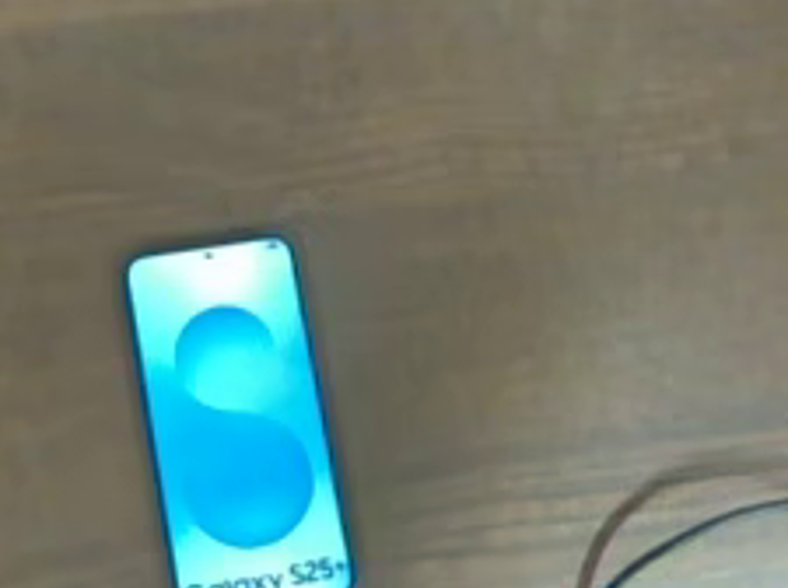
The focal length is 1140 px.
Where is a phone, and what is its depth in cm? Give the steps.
Pixel: (215, 295)
Edge pixels: (153, 444), (319, 416)
Size in pixels = √((319 − 153)² + (444 − 416)²) = 168 px
Real size ≈ 7.2 cm
Distance from the camera = focal length × real size / size in pixels = 1140 × 7.2 / 168 = 48.9 cm
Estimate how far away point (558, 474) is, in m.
0.514
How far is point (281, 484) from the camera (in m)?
0.484
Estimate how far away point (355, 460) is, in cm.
50.0
